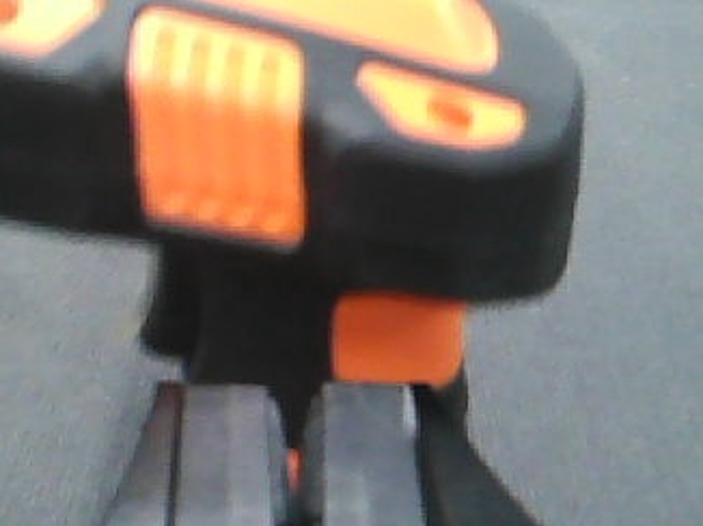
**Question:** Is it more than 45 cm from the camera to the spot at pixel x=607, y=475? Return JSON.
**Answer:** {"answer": false}

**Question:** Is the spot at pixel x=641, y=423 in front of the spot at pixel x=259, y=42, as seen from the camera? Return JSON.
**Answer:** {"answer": false}

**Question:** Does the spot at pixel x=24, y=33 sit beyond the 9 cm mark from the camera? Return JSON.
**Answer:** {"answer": true}

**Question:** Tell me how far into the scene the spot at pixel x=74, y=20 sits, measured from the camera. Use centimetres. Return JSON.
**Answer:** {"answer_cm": 12.6}

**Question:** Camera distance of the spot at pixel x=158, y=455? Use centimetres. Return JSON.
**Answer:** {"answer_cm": 10.3}

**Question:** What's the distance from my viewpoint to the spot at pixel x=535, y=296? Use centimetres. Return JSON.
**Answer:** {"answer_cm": 14.1}

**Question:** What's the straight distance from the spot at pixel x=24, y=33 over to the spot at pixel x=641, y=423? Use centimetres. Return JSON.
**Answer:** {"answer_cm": 25.2}

